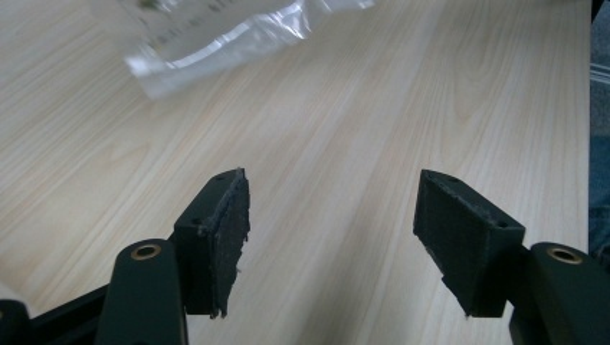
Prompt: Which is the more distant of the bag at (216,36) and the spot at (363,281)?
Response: The bag at (216,36).

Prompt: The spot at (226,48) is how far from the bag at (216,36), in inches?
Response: Approx. 0.7 in.

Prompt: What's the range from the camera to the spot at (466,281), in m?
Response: Approx. 0.077 m.

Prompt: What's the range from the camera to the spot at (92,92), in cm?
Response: Approx. 21.6 cm.

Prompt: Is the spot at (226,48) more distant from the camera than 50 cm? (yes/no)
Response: No.

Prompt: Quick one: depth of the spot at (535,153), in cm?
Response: Approx. 17.8 cm.

